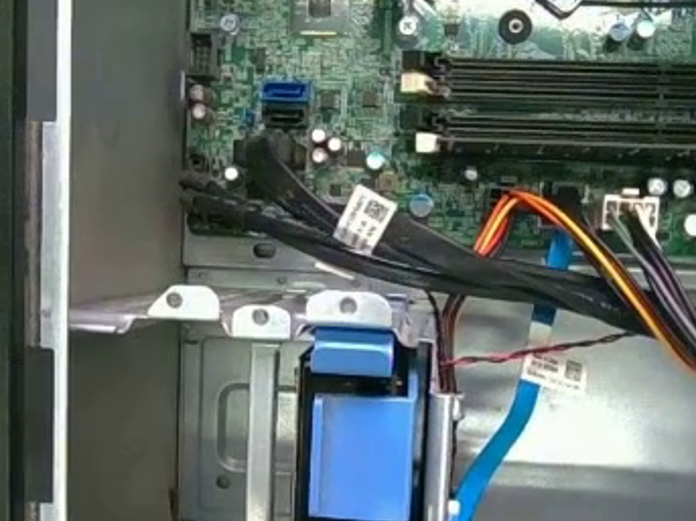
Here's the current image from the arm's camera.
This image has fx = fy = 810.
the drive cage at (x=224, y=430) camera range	33 centimetres
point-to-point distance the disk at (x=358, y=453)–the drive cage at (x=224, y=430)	17 centimetres
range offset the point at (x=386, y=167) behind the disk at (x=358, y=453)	14 centimetres
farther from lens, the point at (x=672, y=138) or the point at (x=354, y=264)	The point at (x=672, y=138)
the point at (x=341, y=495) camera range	17 centimetres
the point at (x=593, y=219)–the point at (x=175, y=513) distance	20 centimetres
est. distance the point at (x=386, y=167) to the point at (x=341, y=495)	16 centimetres
